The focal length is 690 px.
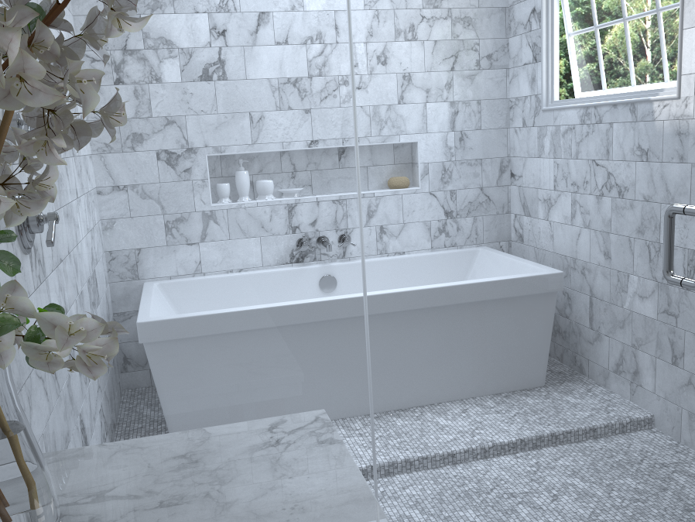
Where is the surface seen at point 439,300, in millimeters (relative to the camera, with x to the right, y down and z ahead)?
(587, 256, 4392)

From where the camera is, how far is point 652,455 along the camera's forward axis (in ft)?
12.4

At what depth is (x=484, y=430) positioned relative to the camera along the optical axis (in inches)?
154

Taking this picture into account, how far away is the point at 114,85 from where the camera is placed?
5570 millimetres

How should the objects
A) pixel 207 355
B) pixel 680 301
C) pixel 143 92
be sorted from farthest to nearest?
pixel 143 92 > pixel 207 355 > pixel 680 301

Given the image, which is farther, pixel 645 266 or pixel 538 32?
pixel 538 32

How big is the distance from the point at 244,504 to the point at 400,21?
531cm

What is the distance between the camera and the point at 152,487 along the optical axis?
3.24 ft

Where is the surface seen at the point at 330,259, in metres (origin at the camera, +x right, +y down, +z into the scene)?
(-0.13, -0.01, 5.24)

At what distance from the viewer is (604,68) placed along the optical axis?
5.10 metres

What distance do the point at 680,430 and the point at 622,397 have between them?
15.2 inches

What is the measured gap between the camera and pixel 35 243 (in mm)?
4115

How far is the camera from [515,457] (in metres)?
3.75

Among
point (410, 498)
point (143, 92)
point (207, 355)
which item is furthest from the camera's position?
point (143, 92)

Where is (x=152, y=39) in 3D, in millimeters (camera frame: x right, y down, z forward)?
(-1591, -1804, 5628)

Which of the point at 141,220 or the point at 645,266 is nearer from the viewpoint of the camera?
the point at 645,266

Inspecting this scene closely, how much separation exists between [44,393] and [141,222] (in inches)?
75.9

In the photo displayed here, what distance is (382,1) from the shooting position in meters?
5.70

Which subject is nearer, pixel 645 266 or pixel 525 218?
pixel 645 266

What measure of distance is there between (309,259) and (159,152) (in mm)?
1494

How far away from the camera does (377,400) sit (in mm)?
4257

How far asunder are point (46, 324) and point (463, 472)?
127 inches
